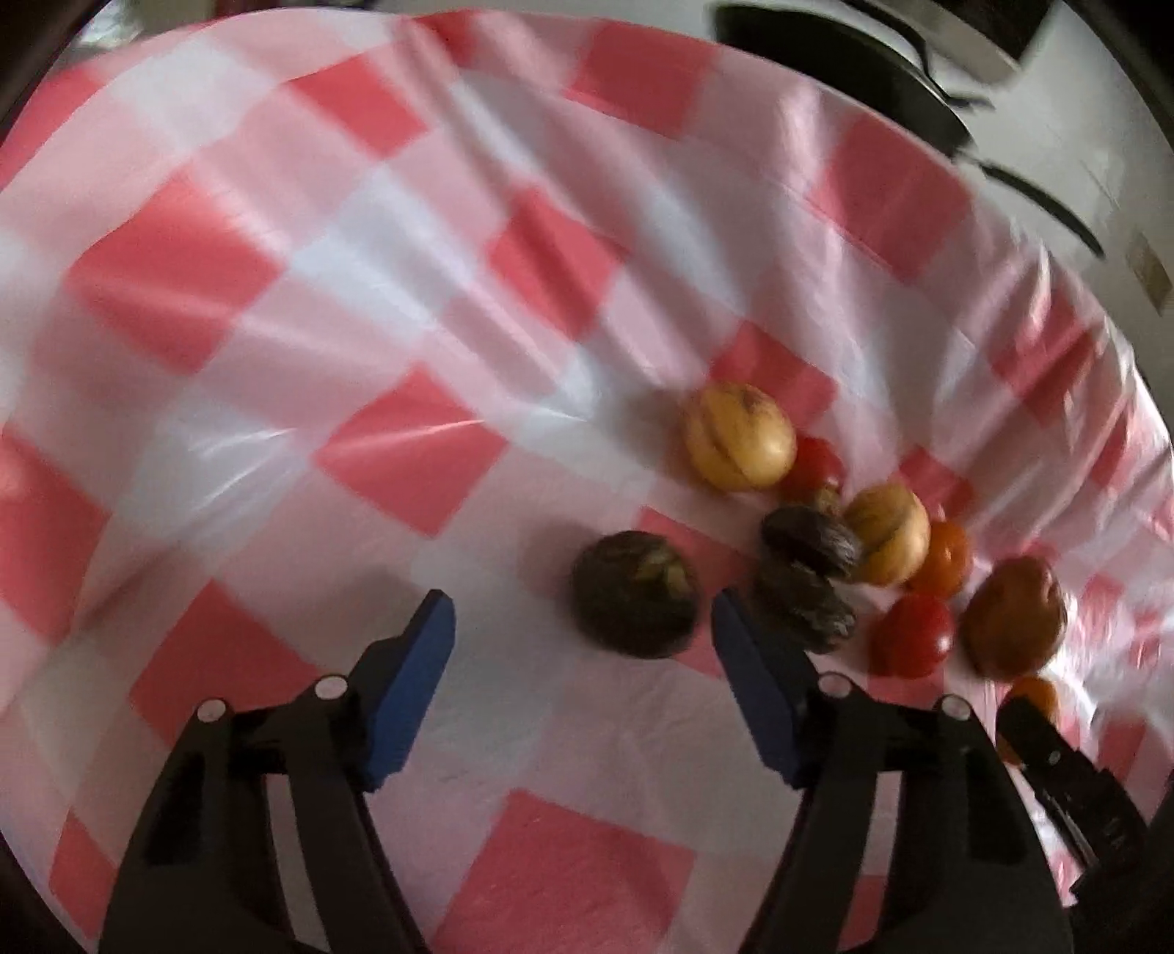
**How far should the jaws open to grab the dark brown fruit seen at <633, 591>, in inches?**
About 1.5 in across.

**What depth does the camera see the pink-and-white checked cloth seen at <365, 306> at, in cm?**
Roughly 13.0 cm from the viewpoint.

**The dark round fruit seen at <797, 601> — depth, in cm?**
The dark round fruit seen at <797, 601> sits about 13.1 cm away.

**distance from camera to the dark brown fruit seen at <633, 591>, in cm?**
About 12.4 cm.

